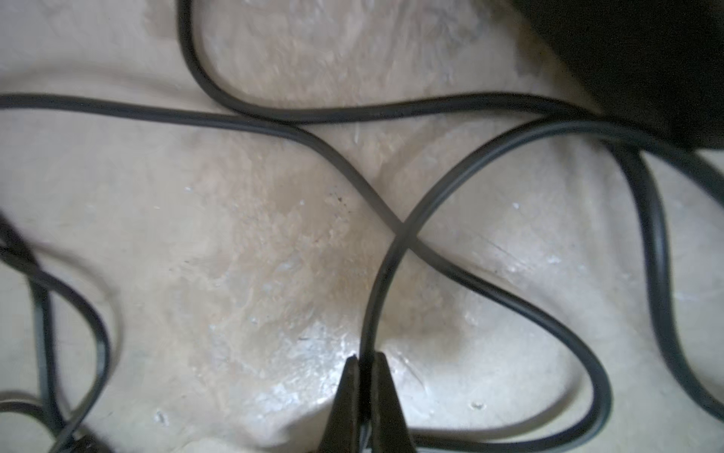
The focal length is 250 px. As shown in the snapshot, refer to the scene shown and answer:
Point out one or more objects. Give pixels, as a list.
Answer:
- black cord (370, 313)

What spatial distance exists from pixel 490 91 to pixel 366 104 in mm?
44

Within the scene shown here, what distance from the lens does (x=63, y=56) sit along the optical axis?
11.0 centimetres

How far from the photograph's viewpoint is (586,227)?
9.1cm

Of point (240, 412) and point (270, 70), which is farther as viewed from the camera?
point (240, 412)

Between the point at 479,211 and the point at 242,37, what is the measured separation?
0.110 m

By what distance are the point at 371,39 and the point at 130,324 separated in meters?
0.163

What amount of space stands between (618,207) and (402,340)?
9.0 cm

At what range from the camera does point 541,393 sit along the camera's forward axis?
10.2cm

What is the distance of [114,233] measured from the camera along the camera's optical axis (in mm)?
119

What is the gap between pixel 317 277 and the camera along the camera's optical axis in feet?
0.355

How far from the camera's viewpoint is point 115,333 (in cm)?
12.7

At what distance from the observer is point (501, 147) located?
88mm

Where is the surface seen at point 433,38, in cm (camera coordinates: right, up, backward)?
(2.6, 6.2, -9.0)

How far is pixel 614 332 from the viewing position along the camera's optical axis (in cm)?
9.5

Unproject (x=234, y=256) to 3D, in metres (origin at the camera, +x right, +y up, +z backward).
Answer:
(-0.055, -0.013, -0.112)
